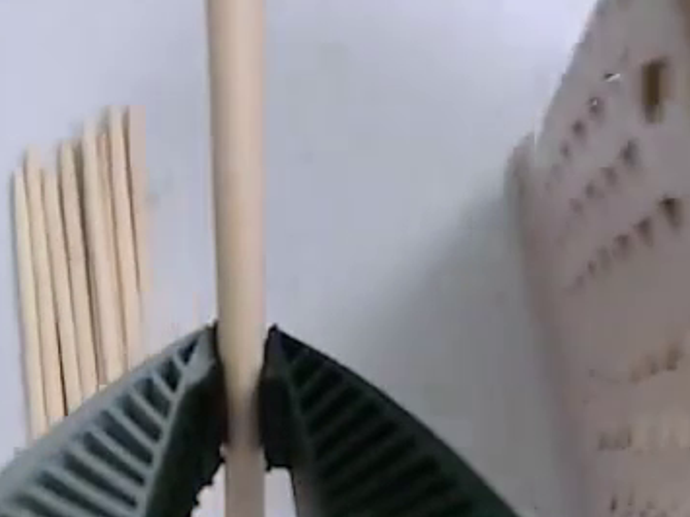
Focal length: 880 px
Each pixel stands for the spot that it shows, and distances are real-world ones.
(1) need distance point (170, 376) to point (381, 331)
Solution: Best guess: 17.7 cm.
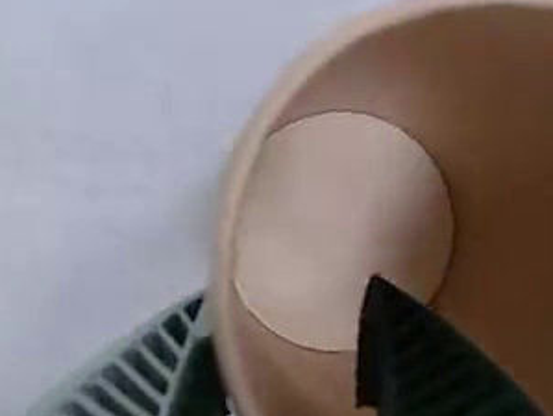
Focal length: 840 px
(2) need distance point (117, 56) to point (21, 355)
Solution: Best guess: 7.6 cm.
